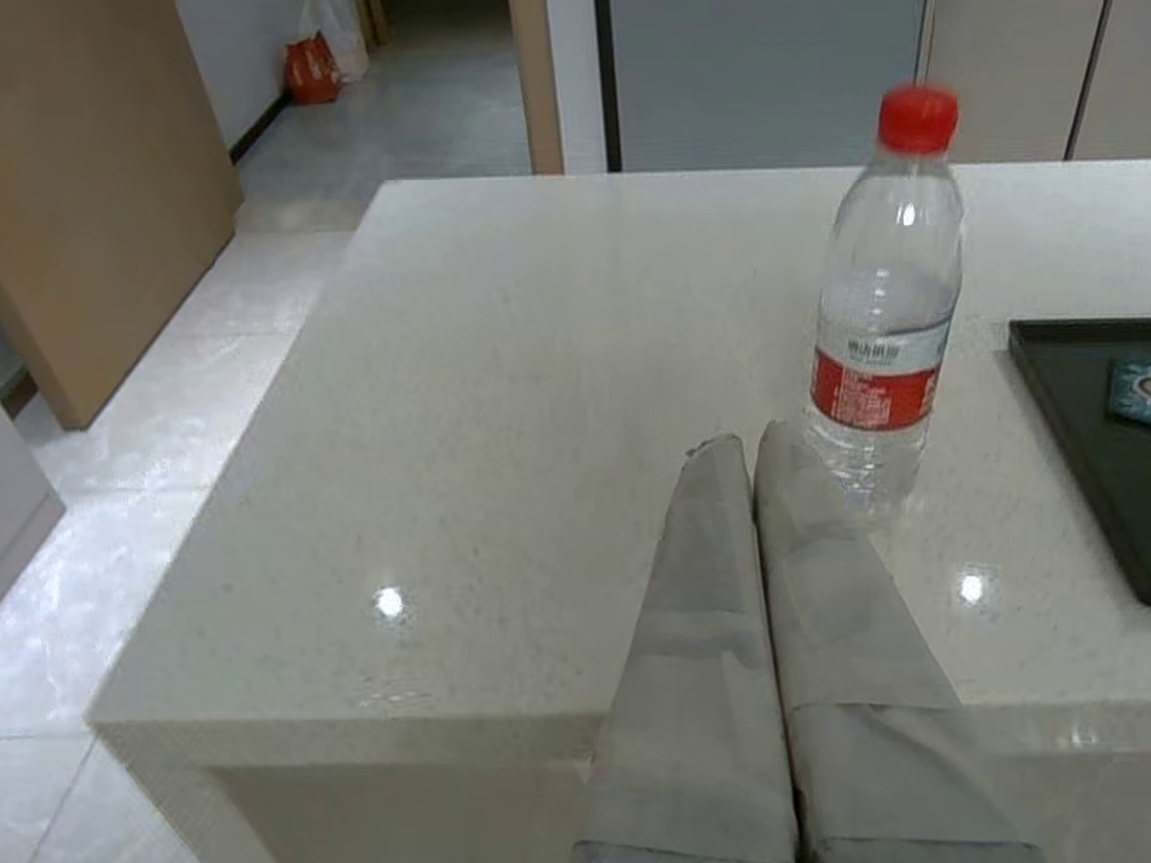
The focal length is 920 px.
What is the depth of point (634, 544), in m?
0.482
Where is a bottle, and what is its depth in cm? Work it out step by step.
Pixel: (893, 248)
Edges: (821, 287), (952, 309)
Span in pixels = sqrt((952 - 821)^2 + (309 - 287)^2) = 133 px
Real span ≈ 6.1 cm
Distance from the camera = focal length * real span / span in pixels = 920 * 6.1 / 133 = 42.2 cm
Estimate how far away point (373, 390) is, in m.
0.590
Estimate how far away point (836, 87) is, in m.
1.696
